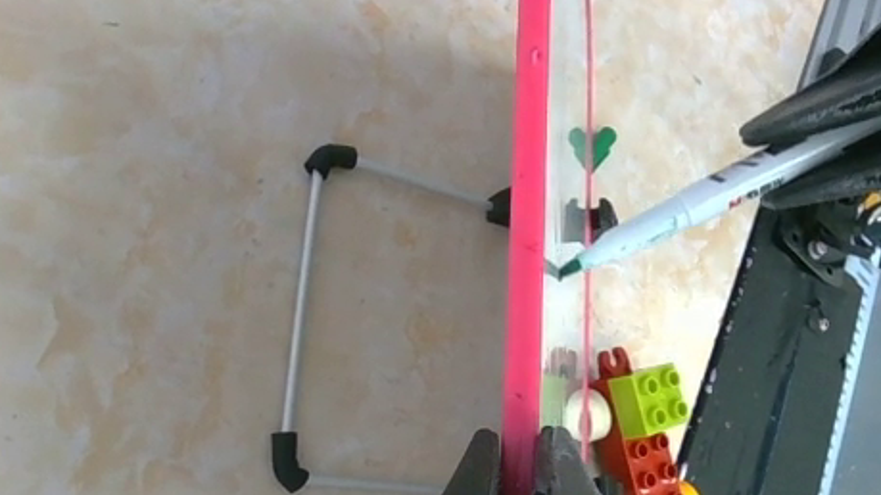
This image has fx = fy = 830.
Operator: Suppose you drive the end effector forward by 12 cm. Would you still come up short of the marker?
Robot: No.
Operator: From the wrist camera, does the marker show up left or right of the gripper? Reply in plain English.
Robot: To center on the marker, the arm must translate right.
